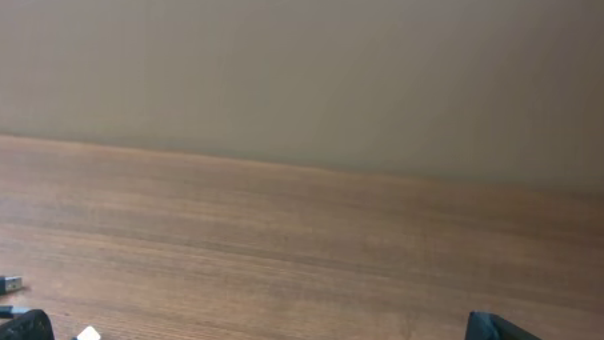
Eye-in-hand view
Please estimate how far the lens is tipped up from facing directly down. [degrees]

65

